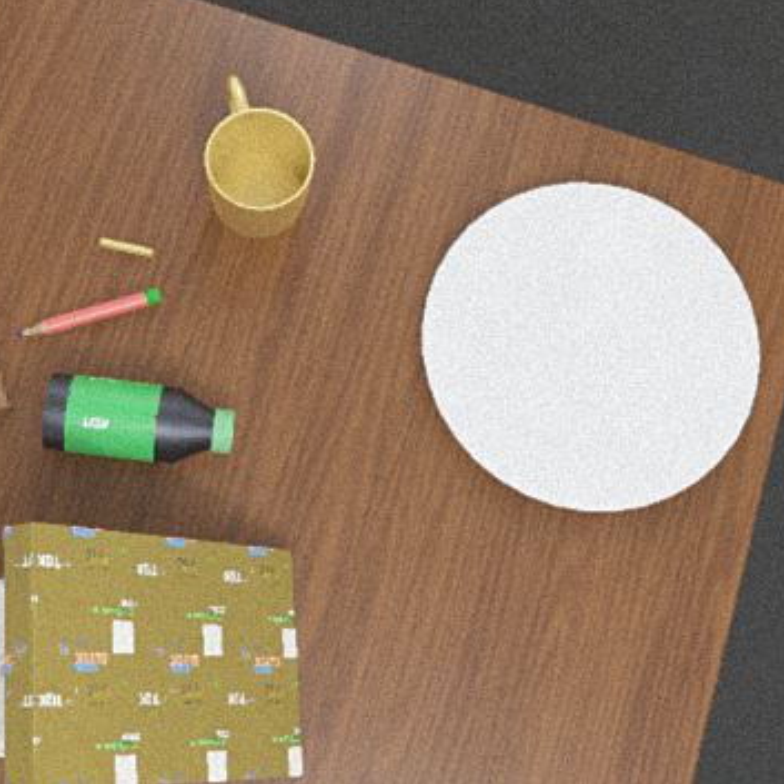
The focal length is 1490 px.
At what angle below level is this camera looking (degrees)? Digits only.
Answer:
75
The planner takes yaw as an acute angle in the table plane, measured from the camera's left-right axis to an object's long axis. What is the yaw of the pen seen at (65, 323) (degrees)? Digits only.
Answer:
18
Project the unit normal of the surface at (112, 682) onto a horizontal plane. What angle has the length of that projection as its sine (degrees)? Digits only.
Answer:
48
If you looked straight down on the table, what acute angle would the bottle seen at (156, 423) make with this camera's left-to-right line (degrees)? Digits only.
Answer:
6
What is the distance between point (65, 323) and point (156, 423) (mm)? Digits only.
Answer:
115
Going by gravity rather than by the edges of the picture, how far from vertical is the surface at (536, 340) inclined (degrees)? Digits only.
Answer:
90
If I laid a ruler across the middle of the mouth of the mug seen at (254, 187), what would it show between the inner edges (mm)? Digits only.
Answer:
72
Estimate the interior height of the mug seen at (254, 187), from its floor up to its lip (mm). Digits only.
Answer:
66
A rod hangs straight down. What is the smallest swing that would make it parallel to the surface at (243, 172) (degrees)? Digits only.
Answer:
89
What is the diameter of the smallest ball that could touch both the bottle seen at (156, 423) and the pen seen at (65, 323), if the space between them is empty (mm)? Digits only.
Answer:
39
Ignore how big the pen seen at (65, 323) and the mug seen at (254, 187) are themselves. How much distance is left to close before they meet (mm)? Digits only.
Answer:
70
